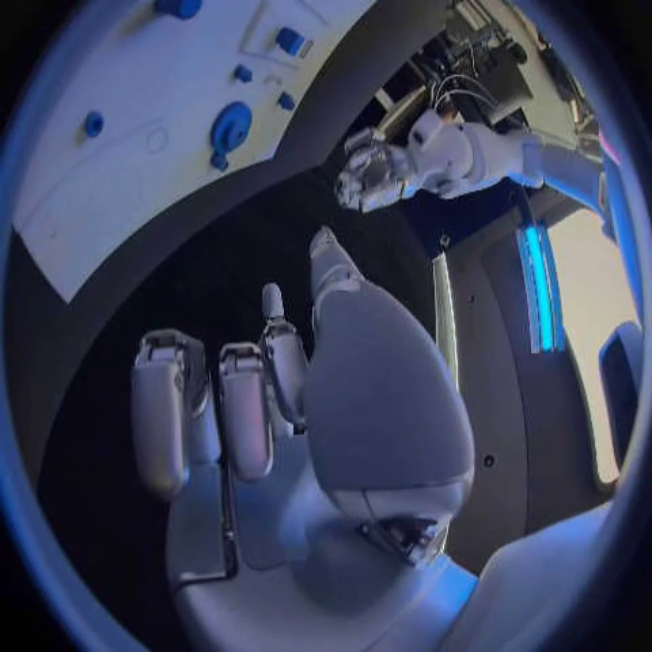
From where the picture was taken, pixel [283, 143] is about 0.299 m away.
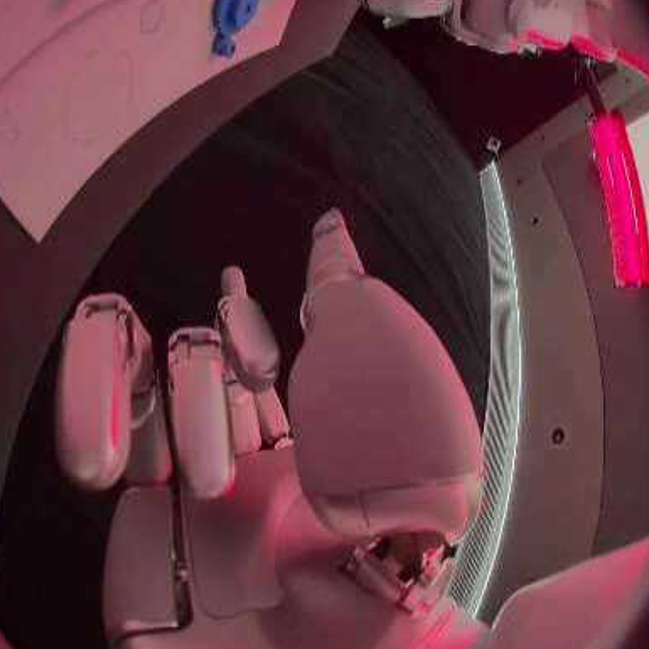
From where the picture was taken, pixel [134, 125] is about 0.125 m away.
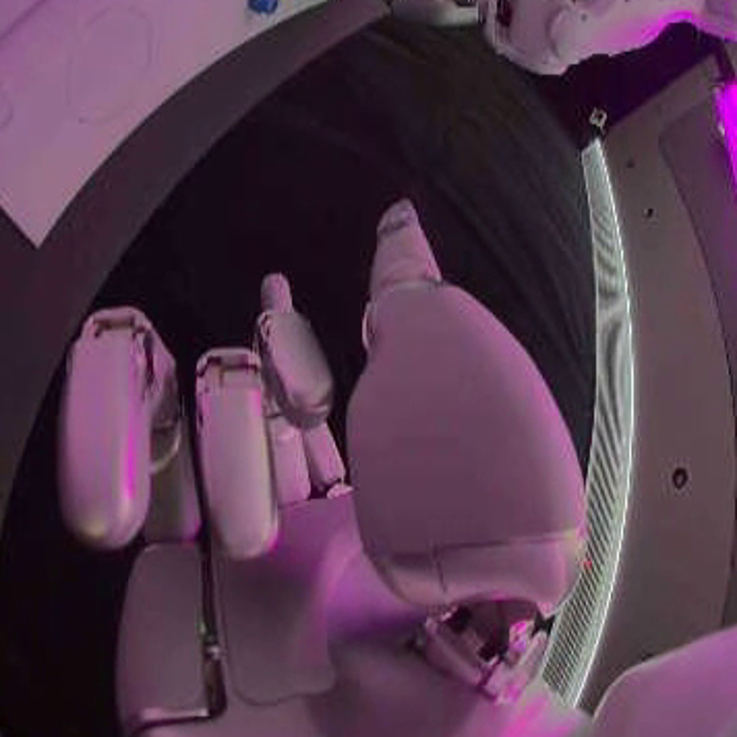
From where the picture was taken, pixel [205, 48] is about 0.137 m away.
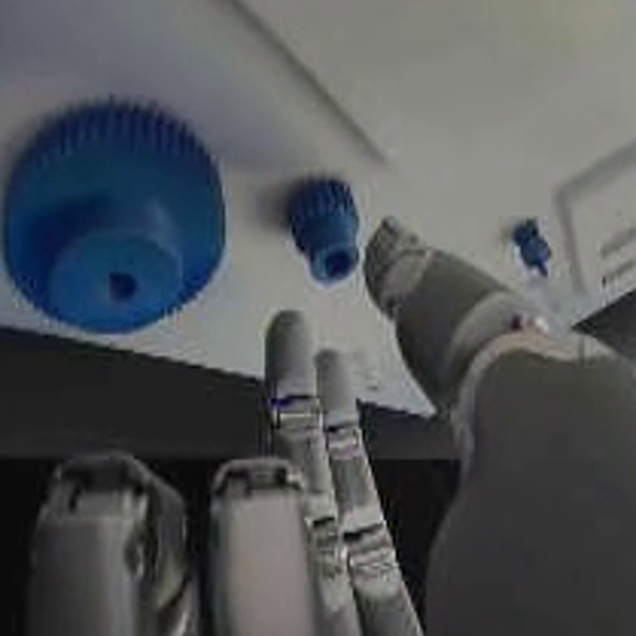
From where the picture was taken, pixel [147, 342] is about 0.165 m away.
